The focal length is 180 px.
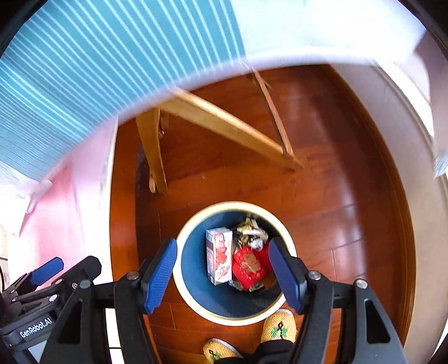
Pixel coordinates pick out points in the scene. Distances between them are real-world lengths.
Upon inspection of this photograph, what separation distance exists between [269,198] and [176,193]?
354 millimetres

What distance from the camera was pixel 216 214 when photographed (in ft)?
1.20

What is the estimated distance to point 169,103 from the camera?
0.24 metres

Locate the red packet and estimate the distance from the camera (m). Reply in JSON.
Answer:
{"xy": [249, 267], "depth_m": 0.377}

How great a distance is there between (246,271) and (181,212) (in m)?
0.35

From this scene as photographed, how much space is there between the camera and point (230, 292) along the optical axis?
0.39m

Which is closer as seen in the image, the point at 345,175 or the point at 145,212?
the point at 345,175

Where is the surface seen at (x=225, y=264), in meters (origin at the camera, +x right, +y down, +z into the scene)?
(0.003, 0.201, 0.393)

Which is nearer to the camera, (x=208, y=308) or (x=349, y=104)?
(x=208, y=308)

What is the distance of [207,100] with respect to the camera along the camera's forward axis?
0.80m

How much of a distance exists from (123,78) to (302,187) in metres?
0.57

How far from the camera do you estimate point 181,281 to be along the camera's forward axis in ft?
0.99

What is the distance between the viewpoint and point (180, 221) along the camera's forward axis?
625 mm

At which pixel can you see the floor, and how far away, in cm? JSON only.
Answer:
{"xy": [337, 198], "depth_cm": 49.8}

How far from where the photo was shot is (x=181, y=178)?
0.68m

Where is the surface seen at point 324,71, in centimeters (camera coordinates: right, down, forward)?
(51.2, -57.7, 65.7)

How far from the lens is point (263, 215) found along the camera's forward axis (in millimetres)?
314

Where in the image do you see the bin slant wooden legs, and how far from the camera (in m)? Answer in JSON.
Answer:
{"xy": [222, 123], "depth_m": 0.310}

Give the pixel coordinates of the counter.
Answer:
[93,54]

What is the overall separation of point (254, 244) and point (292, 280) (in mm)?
328

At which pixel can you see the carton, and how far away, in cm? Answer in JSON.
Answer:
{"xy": [219, 254], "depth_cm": 38.4}

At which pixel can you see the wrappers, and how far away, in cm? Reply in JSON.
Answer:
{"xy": [250, 229], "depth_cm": 37.5}

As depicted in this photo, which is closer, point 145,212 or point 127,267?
point 127,267
